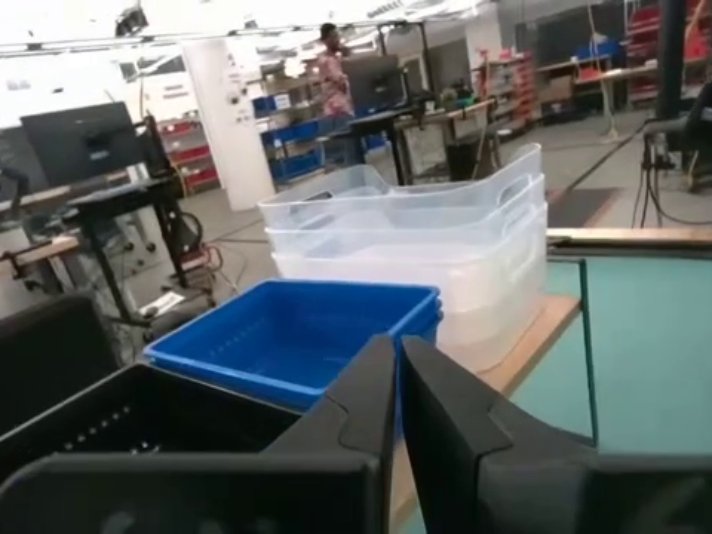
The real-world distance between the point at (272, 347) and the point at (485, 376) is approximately sixteen centimetres.
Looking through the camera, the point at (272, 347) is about thirty-seven centimetres away.
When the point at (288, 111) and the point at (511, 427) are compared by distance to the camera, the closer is the point at (511, 427).
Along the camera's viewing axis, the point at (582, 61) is four hundred forty-three centimetres out.
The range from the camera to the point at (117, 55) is three hundred ninety-seven centimetres.
